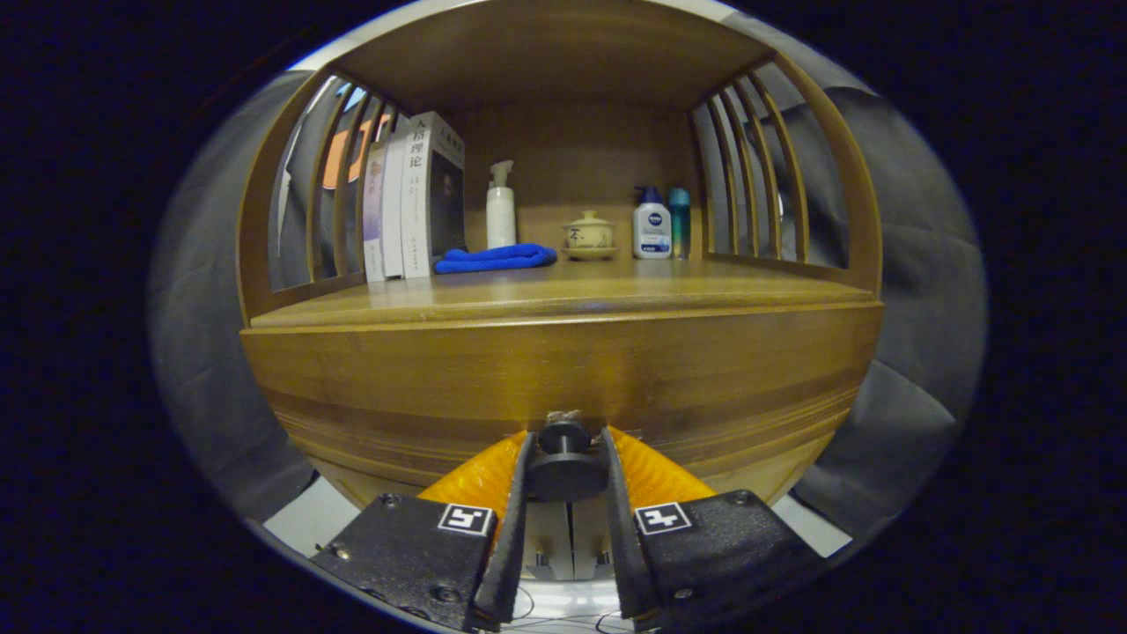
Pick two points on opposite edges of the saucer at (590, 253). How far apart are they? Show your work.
Actual size ≈ 7.0 cm
Edges: (565, 254), (615, 254)
Apparent size = 615 - 565 = 50 px
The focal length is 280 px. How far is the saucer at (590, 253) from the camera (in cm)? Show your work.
Depth = focal length · actual size / apparent size = 280 · 7.0 / 50 = 39.2 cm
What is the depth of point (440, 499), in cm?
6.9
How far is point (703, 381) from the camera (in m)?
0.129
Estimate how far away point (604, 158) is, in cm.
41.0
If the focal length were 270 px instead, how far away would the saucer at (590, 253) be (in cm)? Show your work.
Depth = focal length · actual size / apparent size = 270 · 7.0 / 50 = 37.8 cm
